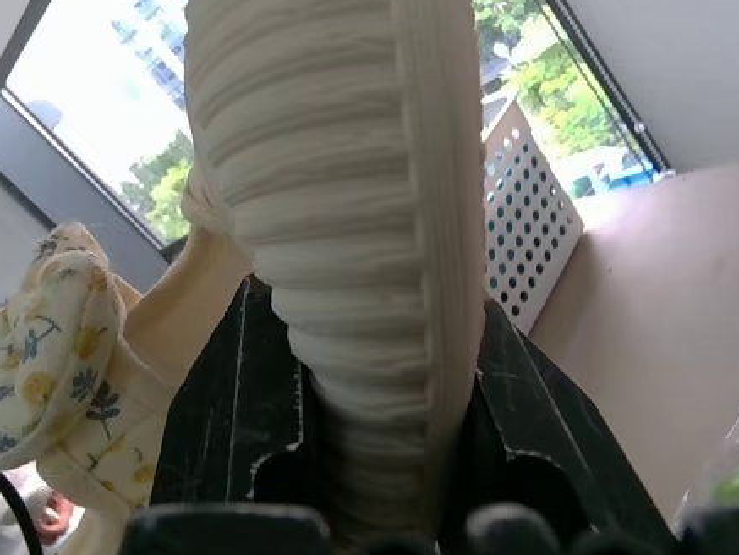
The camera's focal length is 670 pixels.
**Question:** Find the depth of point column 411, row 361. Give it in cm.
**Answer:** 6.2 cm

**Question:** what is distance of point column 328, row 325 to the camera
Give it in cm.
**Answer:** 6.3 cm

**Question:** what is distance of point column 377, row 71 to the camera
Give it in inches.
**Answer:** 2.3 in

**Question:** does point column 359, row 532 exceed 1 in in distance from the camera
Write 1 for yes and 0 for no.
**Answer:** 1

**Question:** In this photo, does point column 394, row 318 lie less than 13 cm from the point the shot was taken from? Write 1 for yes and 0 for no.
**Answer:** 1

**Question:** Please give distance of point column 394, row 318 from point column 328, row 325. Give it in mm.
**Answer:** 6 mm

